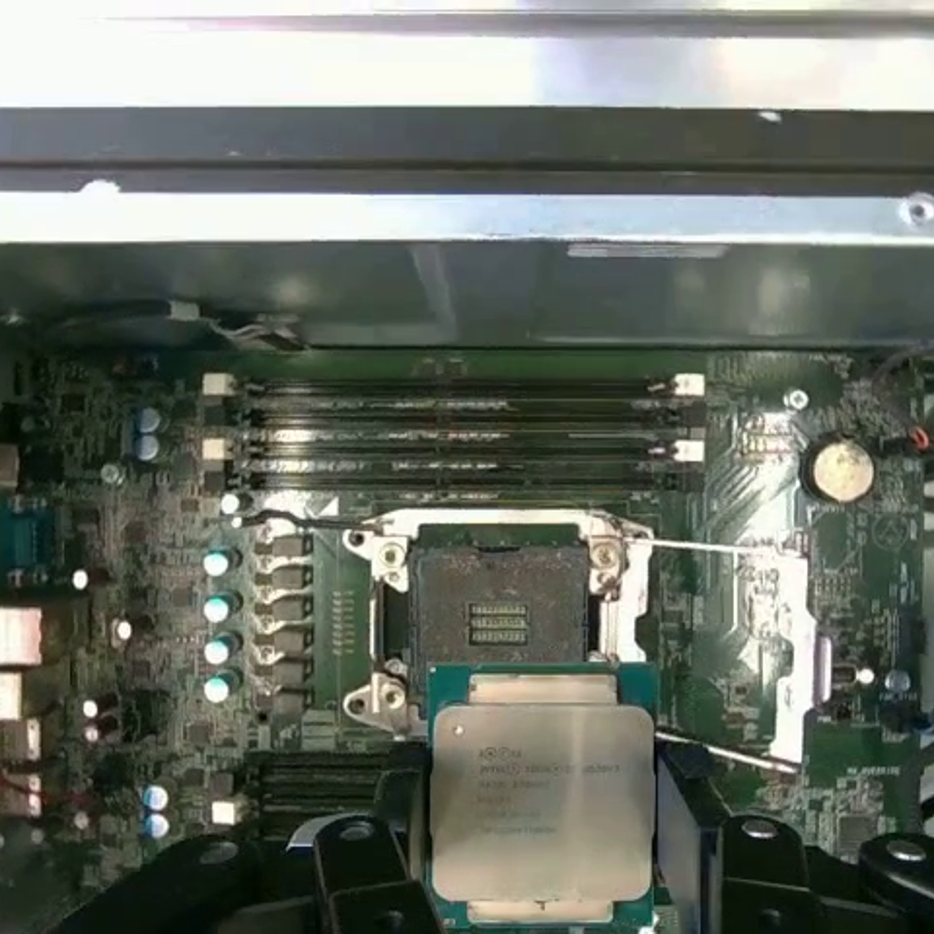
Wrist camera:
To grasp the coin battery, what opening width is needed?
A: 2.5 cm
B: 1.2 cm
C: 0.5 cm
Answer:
A
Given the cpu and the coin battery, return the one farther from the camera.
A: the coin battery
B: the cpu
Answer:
A
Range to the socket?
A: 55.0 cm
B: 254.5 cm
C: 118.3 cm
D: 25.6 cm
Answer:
D
